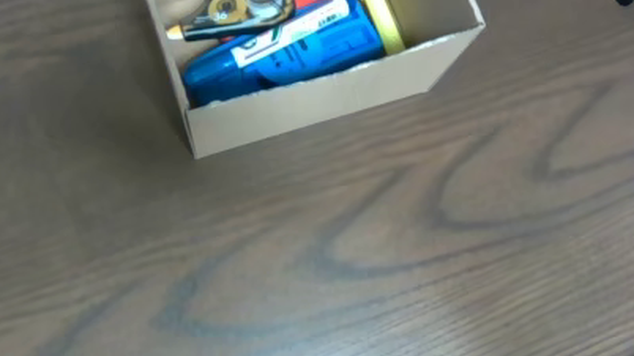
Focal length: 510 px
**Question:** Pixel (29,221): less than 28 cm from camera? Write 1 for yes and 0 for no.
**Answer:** 0

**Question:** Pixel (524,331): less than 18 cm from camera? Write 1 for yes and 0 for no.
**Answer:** 0

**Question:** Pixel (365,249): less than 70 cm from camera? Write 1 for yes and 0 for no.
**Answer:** 1

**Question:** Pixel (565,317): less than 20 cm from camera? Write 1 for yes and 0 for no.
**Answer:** 0

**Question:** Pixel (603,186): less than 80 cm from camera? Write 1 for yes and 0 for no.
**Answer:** 1

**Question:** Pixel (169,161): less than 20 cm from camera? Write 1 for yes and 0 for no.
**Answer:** 0

